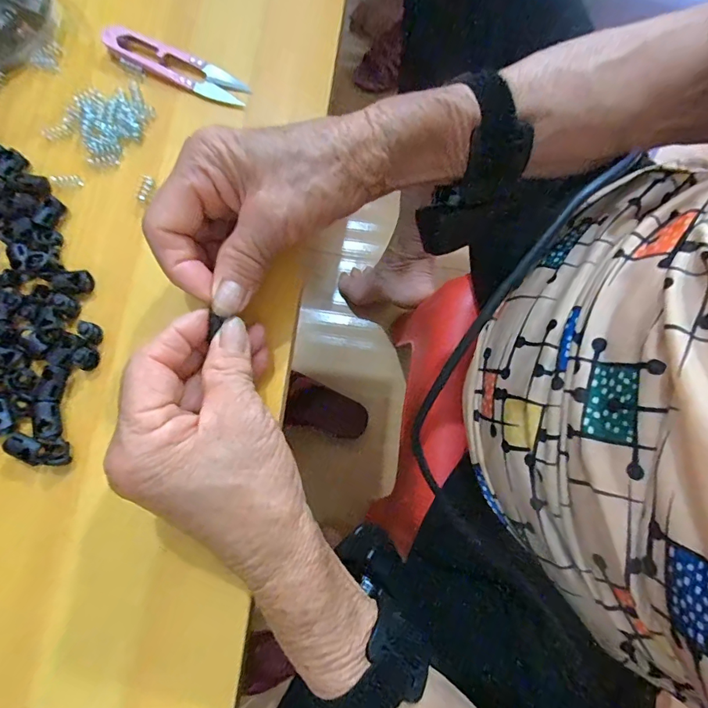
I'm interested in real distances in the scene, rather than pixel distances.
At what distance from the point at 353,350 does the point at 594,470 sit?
562mm

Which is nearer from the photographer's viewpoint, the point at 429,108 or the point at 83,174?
the point at 429,108

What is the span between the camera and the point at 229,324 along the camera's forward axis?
21.5cm

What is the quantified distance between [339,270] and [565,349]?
592 millimetres

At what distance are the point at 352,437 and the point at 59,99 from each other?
1.837ft

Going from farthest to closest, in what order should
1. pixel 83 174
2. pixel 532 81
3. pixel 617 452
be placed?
pixel 83 174, pixel 532 81, pixel 617 452

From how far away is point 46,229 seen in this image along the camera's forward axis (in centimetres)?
25.8

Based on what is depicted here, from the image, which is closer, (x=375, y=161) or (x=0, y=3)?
(x=375, y=161)

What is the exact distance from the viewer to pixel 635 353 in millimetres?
206

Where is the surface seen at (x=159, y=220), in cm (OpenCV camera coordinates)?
(-9.0, -6.2, 20.0)

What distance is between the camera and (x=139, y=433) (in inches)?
6.85

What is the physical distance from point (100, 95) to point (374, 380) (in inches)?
21.93

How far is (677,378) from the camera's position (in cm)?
18.5

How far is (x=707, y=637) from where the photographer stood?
0.537 feet

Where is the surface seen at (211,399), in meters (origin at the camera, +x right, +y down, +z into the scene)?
(-0.065, 0.020, 0.196)

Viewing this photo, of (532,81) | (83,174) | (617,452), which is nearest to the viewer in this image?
(617,452)

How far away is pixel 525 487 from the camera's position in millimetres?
262

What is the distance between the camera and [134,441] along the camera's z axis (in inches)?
6.77

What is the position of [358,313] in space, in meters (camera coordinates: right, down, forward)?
(0.009, -0.072, 0.772)

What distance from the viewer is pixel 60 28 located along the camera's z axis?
11.57 inches

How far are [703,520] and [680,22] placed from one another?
0.826ft

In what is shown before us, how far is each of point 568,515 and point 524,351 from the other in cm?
9.6
